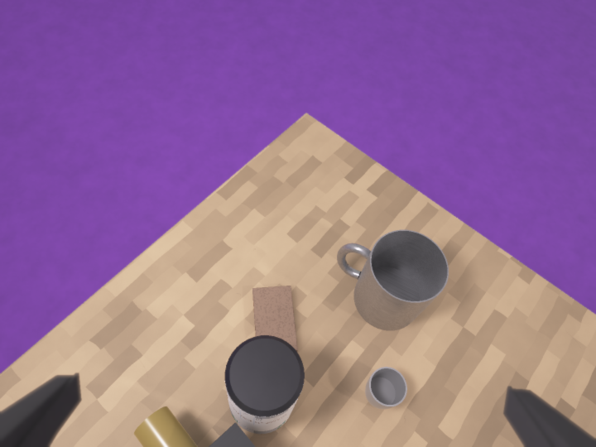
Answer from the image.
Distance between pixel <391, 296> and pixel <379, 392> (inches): 4.6
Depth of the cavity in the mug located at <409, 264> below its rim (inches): 3.4
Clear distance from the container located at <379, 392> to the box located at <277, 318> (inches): 3.1
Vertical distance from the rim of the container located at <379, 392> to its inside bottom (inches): 1.2
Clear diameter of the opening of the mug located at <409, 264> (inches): 3.1
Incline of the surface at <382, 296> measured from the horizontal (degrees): 90
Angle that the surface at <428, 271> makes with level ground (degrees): 89
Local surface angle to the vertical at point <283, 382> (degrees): 90
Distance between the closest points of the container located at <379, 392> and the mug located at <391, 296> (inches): 1.9
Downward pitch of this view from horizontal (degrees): 60
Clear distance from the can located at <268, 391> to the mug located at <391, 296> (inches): 4.3
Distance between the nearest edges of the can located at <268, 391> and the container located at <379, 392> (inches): 2.9
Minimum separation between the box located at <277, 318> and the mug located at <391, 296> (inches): 2.3
